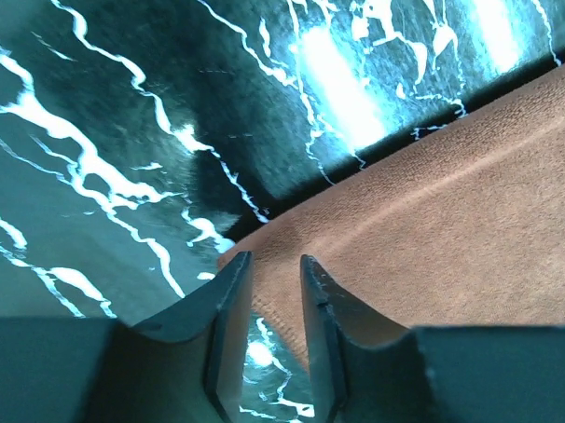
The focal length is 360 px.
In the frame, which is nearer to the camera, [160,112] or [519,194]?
[160,112]

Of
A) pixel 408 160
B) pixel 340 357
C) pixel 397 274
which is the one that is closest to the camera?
pixel 340 357

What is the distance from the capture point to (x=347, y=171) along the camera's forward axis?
165 millimetres

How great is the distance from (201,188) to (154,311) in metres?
0.08

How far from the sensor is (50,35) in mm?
127

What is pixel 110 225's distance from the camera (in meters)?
0.16

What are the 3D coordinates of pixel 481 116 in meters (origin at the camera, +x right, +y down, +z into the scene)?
(0.084, -0.040, 0.154)

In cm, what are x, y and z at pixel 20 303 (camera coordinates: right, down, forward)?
(-13.0, 4.6, 17.7)

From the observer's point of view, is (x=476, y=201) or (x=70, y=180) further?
(x=476, y=201)

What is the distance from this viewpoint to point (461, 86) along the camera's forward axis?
0.15m

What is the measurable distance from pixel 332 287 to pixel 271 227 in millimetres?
68

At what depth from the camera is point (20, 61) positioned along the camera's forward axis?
12.9 centimetres

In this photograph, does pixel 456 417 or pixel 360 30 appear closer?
pixel 456 417

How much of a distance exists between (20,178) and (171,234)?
0.213ft

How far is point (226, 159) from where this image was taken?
15.5cm

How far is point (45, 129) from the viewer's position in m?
0.14

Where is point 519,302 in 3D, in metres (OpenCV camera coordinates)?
(0.136, 0.052, 0.205)

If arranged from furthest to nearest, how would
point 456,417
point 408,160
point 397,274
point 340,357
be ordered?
point 397,274, point 408,160, point 340,357, point 456,417

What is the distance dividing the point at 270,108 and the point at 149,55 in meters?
0.05

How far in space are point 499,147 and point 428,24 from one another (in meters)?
0.06

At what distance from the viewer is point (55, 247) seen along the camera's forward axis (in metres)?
0.17

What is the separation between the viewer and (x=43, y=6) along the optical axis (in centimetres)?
12.3

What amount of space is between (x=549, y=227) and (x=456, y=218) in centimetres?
5.2
